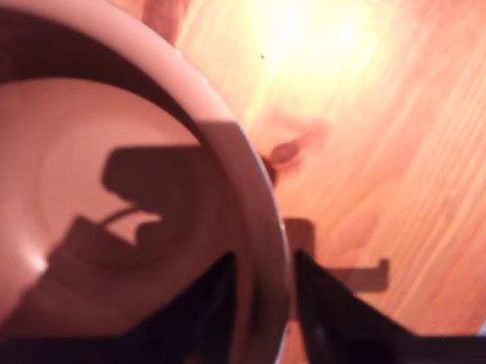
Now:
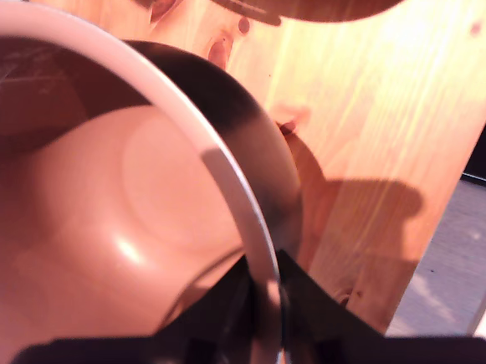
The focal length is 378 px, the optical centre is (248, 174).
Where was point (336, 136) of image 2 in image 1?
[367, 173]
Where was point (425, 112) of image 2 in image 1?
out of view
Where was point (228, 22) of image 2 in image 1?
out of view
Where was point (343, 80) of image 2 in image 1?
[390, 81]
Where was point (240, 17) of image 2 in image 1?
out of view
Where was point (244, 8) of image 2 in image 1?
out of view
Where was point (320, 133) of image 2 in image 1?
[341, 165]
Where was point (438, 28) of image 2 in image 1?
out of view
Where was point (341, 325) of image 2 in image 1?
on the gripper
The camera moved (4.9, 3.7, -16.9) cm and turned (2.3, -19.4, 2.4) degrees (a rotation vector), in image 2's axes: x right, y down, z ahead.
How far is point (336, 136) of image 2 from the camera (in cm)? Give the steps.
Same point in image 1: (367, 173)
Lens distortion: small
Without the rotation = (367, 173) rotated by (-2.3, 19.4, -2.4) degrees = (532, 181)
Parallax in x = 532 - 336 = 196 px
Pixels from centre = 532 - 248 = 284 px
Depth = (focal length · move right - pixels from centre · move ahead) / parallax = (378 · 4.9 - 284 · (-16.9)) / 196 = (1852.2 - (-4799.6)) / 196 = 6651.8 / 196 = 33.9 cm
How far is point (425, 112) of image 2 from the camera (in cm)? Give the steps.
Same point in image 1: out of view, so can't triangulate
Depth by eye ≈ 31.6 cm
